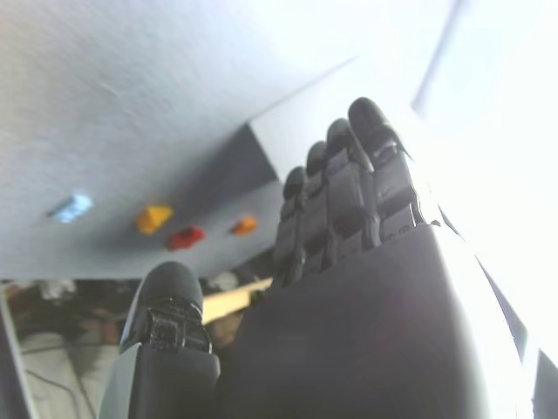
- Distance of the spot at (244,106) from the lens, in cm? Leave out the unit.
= 28.1
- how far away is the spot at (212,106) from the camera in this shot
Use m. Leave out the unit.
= 0.262
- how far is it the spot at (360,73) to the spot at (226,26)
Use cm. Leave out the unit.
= 15.0
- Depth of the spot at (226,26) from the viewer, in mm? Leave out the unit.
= 200
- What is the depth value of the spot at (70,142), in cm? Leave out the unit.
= 22.1
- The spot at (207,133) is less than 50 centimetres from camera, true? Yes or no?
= Yes.
